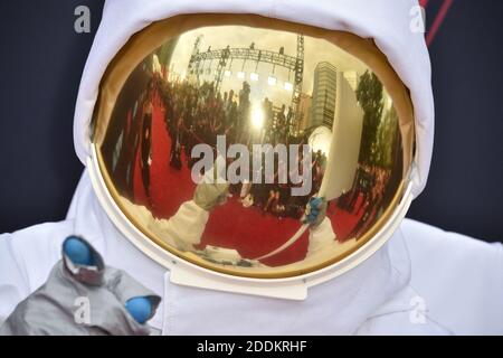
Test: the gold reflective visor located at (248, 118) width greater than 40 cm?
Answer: No
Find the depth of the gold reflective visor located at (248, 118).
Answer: ~1003 mm
